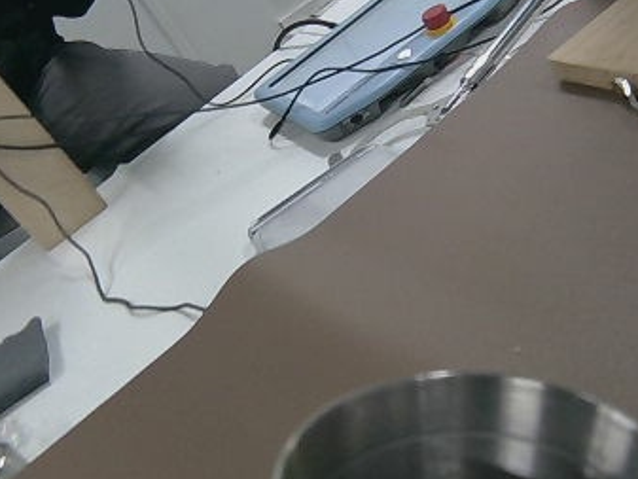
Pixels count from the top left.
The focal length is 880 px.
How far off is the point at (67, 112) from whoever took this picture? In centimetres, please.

Looks like 134.9 cm.

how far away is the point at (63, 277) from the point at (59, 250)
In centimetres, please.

About 7.6 cm apart.

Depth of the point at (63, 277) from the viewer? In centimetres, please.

Roughly 100.9 cm from the viewpoint.

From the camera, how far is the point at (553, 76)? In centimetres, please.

It's 54.9 cm away.

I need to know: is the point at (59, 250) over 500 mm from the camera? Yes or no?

Yes.

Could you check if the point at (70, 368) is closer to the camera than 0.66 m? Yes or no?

No.

